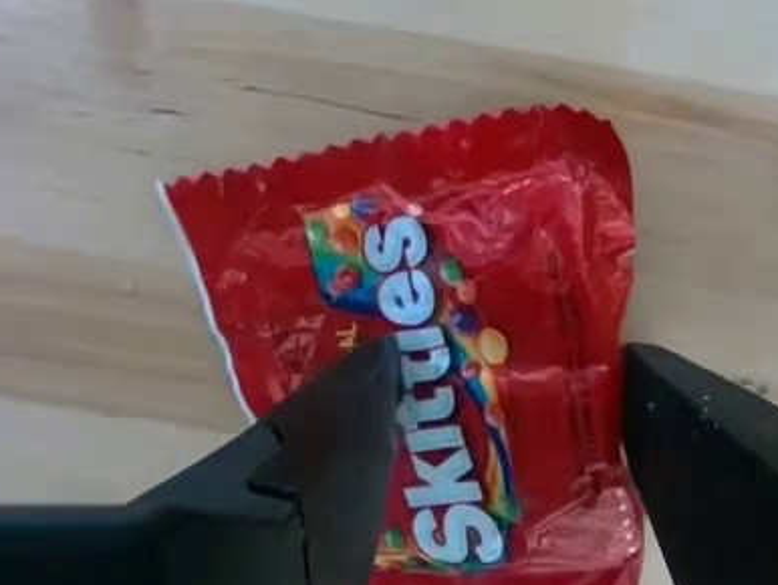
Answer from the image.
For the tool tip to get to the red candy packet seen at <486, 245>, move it 0.007 m to the left, 0.025 m up and 0.008 m back.
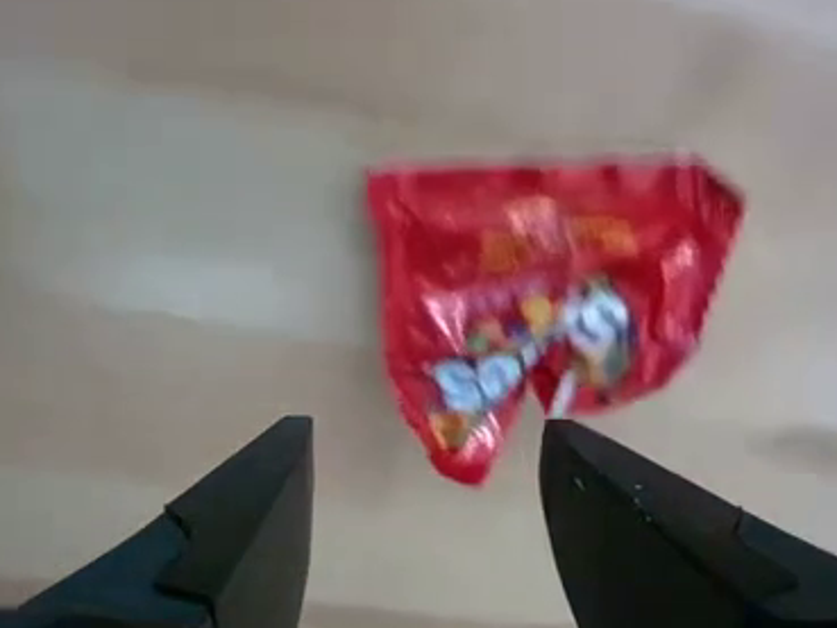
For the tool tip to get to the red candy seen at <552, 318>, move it 0.026 m to the right, 0.005 m up and 0.050 m forward.
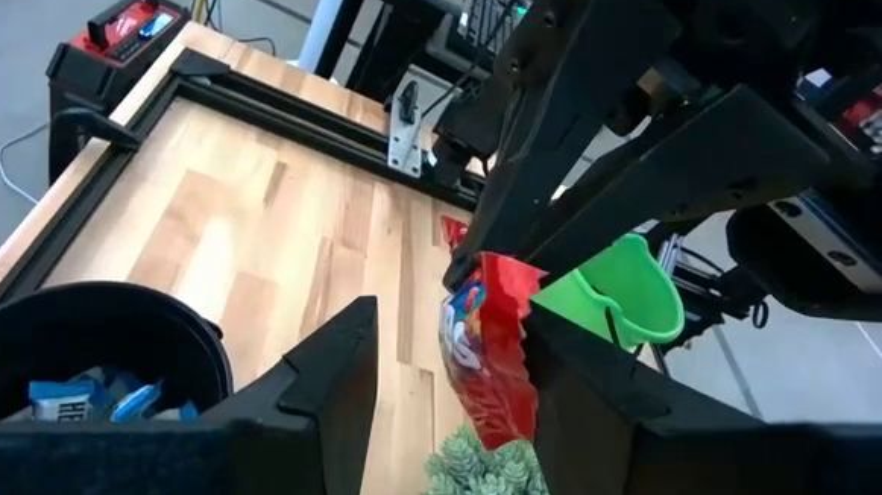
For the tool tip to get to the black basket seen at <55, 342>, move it 0.223 m to the left, 0.111 m down and 0.161 m forward.
